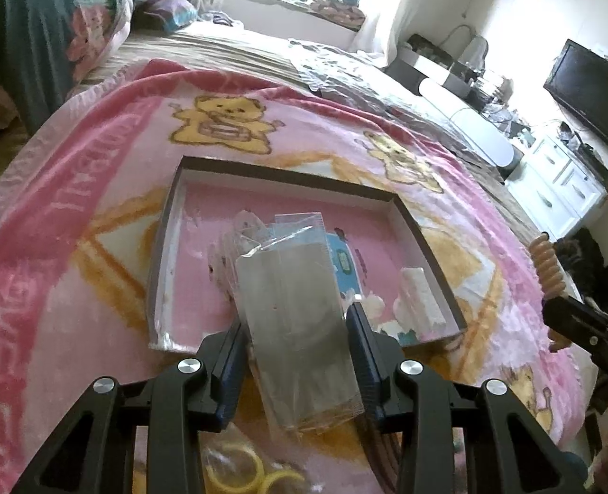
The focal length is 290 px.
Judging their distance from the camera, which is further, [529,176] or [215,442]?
[529,176]

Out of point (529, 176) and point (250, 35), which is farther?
point (529, 176)

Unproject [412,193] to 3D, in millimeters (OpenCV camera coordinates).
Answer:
(204, -99, 517)

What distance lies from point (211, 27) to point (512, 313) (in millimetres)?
1591

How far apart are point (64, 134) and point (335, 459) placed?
19.40 inches

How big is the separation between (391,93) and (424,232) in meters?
0.978

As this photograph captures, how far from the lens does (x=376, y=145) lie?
1.993 ft

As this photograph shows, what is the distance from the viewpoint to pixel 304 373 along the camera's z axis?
102mm

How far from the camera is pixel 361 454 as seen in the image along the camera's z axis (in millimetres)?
184

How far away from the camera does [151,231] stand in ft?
0.869

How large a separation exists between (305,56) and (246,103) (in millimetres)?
838

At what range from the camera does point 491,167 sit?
94.7 cm

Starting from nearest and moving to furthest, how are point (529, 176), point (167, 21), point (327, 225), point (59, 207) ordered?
point (59, 207), point (327, 225), point (167, 21), point (529, 176)

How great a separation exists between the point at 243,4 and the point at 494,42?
7.397 ft

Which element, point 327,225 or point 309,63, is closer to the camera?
point 327,225

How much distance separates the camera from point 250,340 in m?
0.099

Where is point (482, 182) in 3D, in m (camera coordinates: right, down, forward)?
(0.576, -0.203, 0.800)

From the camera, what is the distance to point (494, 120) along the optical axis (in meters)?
1.680

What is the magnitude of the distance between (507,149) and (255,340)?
1.929m

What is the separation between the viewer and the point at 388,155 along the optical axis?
1.945ft

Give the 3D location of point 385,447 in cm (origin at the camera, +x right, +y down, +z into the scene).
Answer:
(6.6, 16.1, 18.7)

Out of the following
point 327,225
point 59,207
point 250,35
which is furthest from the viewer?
point 250,35

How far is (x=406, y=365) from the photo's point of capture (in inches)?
3.10
